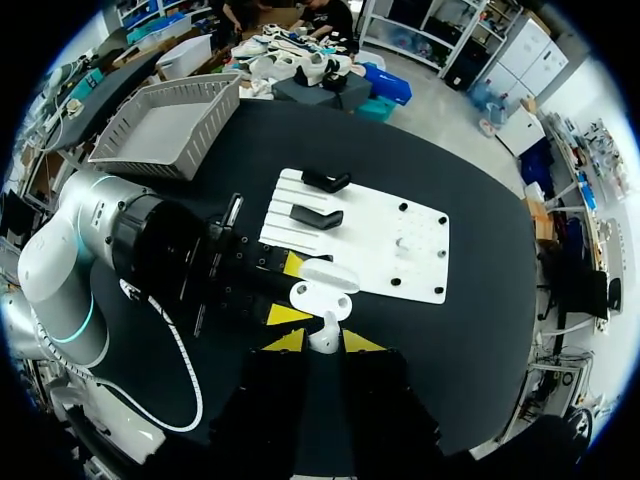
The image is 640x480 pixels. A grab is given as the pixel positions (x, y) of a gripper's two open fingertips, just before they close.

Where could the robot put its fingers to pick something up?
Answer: [[311, 236], [317, 208]]

